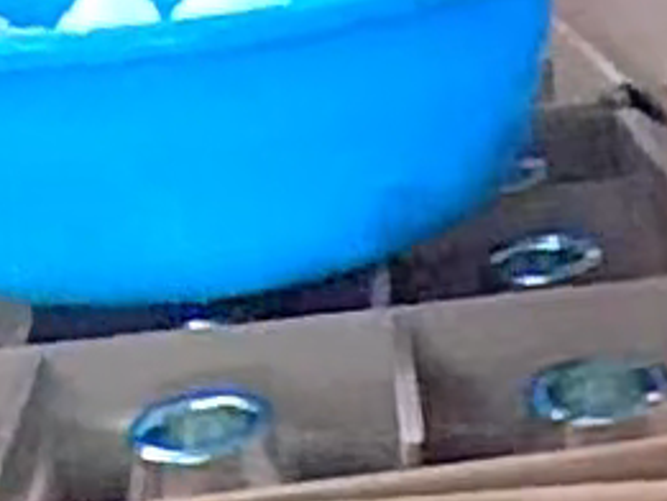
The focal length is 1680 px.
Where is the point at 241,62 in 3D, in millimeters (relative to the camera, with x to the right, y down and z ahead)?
(-34, -68, 613)

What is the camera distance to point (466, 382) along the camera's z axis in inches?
26.94

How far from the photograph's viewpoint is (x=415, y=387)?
67.6cm

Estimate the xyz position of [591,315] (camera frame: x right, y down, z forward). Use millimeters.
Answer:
(105, 27, 682)

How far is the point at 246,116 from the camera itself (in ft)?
2.084

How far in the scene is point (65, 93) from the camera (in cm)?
61.2

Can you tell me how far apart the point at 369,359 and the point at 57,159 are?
14.5 cm

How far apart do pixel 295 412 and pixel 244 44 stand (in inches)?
6.22

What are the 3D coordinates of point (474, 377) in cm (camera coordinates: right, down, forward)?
(5.7, 5.2, 68.5)

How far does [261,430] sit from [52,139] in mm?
136

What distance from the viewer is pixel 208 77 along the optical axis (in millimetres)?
613

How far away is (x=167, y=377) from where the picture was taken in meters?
0.668

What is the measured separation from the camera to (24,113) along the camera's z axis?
0.623m

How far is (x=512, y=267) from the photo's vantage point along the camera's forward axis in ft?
2.392

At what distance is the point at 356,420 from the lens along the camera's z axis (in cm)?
68.2
